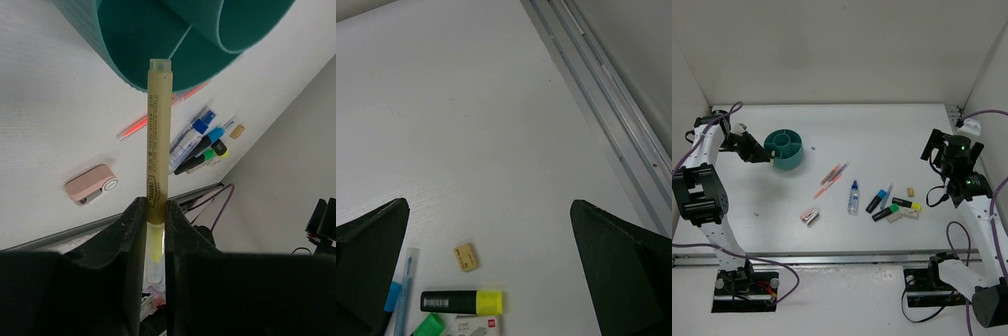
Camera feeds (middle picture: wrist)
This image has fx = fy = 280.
The metal rail located at [616, 133] lies at a distance from the yellow highlighter located at [462, 302] of about 32.7 cm.
The true width of the tan eraser located at [465, 257] is 2.5 cm.
